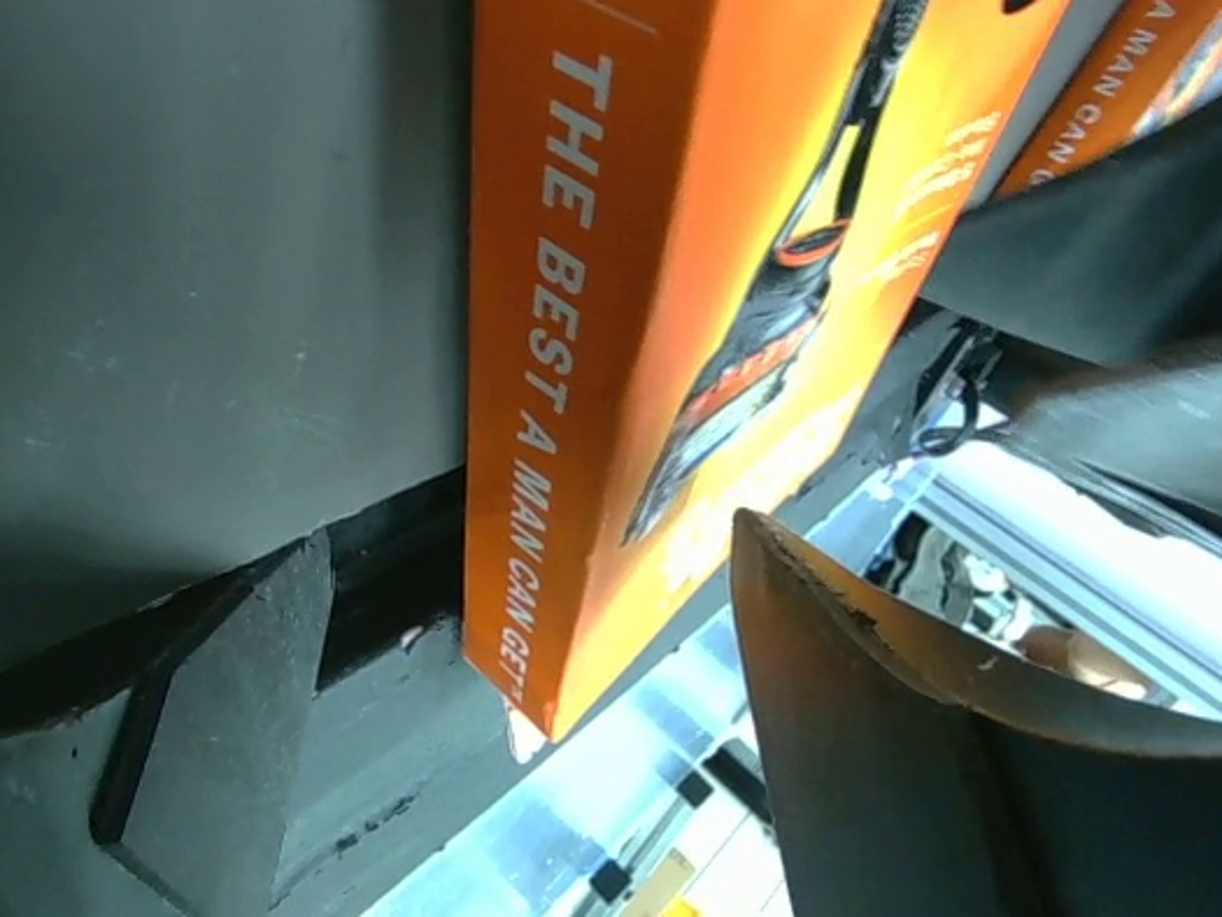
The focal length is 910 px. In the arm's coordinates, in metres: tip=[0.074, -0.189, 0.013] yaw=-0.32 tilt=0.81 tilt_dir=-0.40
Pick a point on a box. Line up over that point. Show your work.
Box: at (752, 64)
Where the gripper would land: (525, 532)
Error right in the image ≈ 0.012 m
Error up in the image ≈ 0.086 m
Image right, in the arm's axes = (cos(yaw), sin(yaw)) = (cos(-0.32), sin(-0.32)) = (0.949, -0.315)
Image up, in the arm's axes = (-sin(yaw), cos(yaw)) = (0.315, 0.949)
Move = error right × image right + error up × image up = 0.012 × (0.949, -0.315) + 0.086 × (0.315, 0.949) = (0.038, 0.078) m
Target = tip + move = (0.074, -0.189) + (0.038, 0.078) = (0.112, -0.111) m
Distance to move = √(0.038² + 0.078²) = 0.087 m
Lined up already (within 0.02 m)? 0.087 ≥ 0.02, so no
